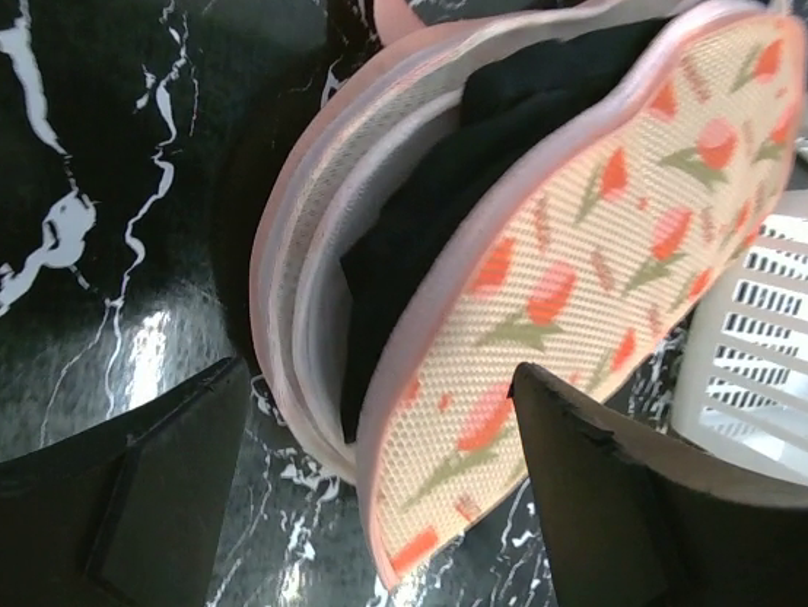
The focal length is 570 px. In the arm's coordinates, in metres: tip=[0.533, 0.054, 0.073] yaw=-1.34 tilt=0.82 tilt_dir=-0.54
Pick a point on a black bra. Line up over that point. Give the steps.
Black bra: at (505, 132)
Going straight down, the gripper lands at: (320, 334)
Error right in the image ≈ 0.054 m
Error up in the image ≈ 0.059 m
Image right, in the arm's axes = (cos(yaw), sin(yaw)) = (cos(-1.34), sin(-1.34)) = (0.229, -0.973)
Image up, in the arm's axes = (-sin(yaw), cos(yaw)) = (0.973, 0.229)
Move = error right × image right + error up × image up = 0.054 × (0.229, -0.973) + 0.059 × (0.973, 0.229) = (0.070, -0.039) m
New position = tip + move = (0.533, 0.054) + (0.070, -0.039) = (0.603, 0.015) m
Distance to move = √(0.070² + (-0.039)²) = 0.080 m
Lined up before the move (within 0.02 m)? 0.080 ≥ 0.02, so no
